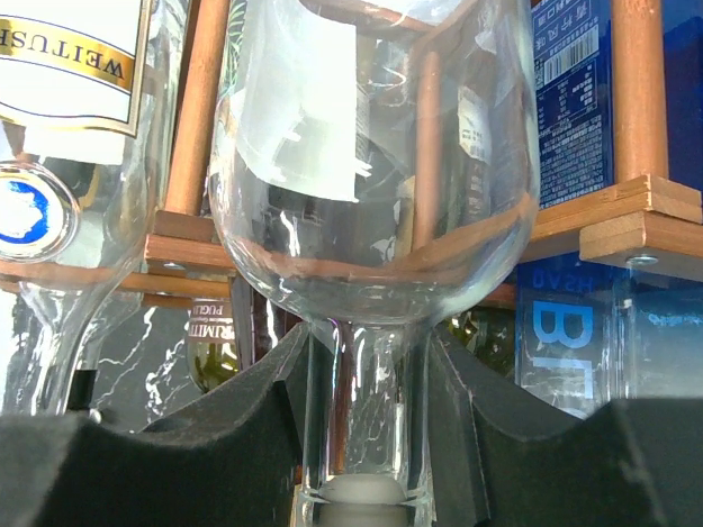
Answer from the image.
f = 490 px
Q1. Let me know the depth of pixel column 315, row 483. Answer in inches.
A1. Close to 4.7 in.

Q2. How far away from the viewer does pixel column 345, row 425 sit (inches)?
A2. 4.8 in from the camera.

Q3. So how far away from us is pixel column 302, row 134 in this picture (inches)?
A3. Close to 4.4 in.

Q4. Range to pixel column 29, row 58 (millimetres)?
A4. Roughly 188 mm from the viewpoint.

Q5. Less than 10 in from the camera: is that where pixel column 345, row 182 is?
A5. Yes.

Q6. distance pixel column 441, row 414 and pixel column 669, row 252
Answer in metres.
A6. The distance is about 0.068 m.

